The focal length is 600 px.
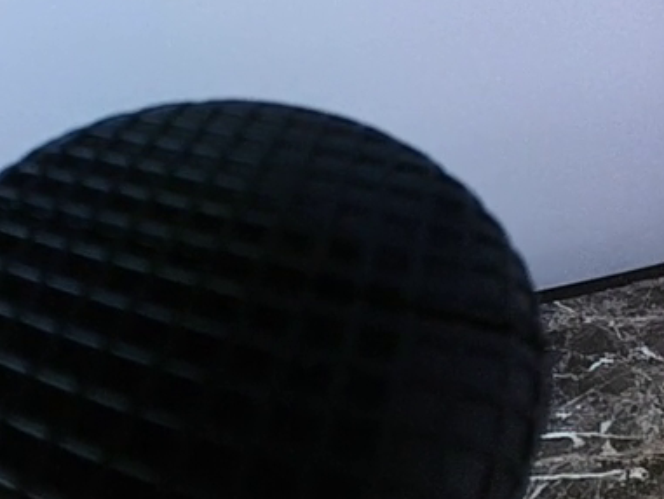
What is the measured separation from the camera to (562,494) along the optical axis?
45.5 centimetres

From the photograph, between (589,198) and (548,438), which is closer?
(548,438)

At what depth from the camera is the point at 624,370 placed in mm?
526

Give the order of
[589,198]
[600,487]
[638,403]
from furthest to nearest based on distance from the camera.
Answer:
[589,198] → [638,403] → [600,487]

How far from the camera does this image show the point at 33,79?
52.3 centimetres

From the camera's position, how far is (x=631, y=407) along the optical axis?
0.493 meters

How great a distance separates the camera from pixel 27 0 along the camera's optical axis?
0.470m

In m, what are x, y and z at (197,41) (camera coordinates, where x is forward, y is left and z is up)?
(0.497, 0.116, 0.185)

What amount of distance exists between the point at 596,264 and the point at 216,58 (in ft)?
1.504

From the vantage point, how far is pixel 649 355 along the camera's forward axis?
528 millimetres

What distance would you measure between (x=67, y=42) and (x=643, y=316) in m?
0.631

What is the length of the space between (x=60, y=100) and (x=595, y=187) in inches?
21.48

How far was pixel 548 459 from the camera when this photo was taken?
0.485 meters

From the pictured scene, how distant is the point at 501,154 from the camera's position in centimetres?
55.3

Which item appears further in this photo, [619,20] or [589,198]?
[589,198]

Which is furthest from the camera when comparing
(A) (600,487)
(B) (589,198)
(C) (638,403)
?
(B) (589,198)

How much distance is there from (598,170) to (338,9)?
0.298 metres

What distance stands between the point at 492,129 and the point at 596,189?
0.135 metres

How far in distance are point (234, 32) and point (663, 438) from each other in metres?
0.518

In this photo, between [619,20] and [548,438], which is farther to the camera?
[548,438]

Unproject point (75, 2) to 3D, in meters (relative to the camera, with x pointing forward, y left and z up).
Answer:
(0.473, 0.227, 0.225)

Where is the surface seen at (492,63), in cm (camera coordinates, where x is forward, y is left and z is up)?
(49.8, -14.5, 15.9)

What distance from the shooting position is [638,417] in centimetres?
48.3
